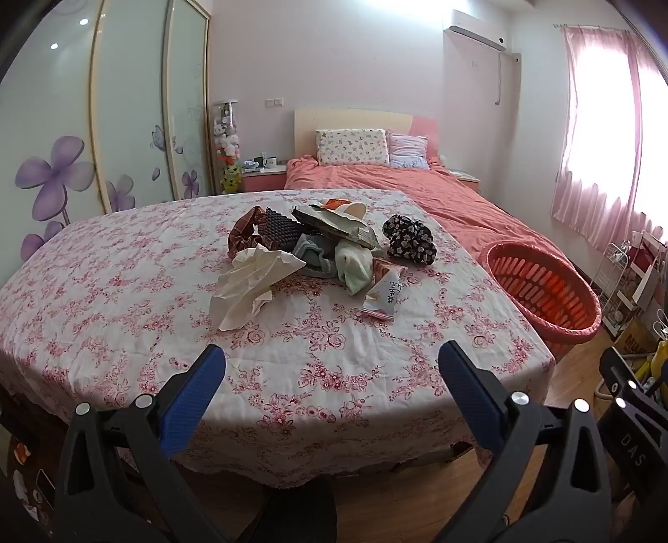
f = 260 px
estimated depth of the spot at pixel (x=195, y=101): 172 cm
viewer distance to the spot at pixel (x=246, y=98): 202 cm
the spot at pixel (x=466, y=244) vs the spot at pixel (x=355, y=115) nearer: the spot at pixel (x=466, y=244)
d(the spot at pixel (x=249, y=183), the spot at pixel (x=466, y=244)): 190 cm
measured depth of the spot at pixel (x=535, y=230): 227 cm
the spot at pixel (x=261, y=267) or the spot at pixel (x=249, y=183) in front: the spot at pixel (x=261, y=267)
